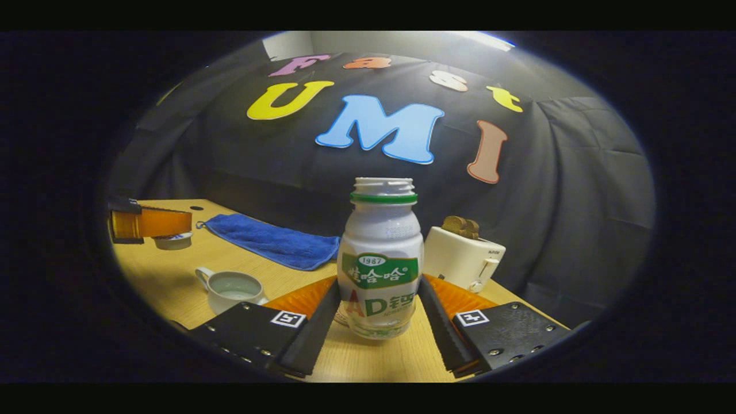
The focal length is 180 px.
- required jaw opening for the bottle at (x=382, y=242) (m): 0.059
- lens-to-bottle at (x=382, y=242) distance (m): 0.104
